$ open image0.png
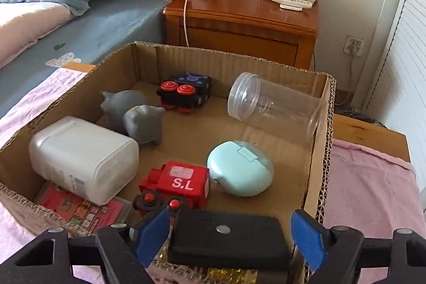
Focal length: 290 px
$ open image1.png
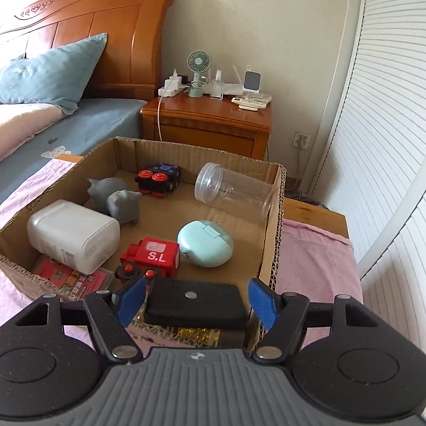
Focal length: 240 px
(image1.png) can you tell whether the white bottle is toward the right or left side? left
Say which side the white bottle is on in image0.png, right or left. left
